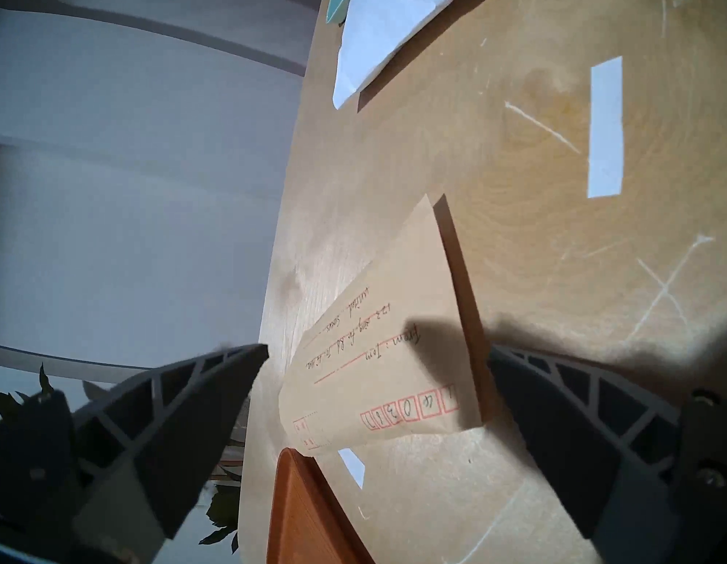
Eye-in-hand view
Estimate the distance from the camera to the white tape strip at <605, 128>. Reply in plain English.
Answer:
The depth is 9.3 cm.
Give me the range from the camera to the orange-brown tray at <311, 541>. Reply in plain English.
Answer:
The camera is 25.2 cm from the orange-brown tray at <311, 541>.
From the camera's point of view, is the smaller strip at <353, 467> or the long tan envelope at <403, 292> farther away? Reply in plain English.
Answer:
Probably the smaller strip.
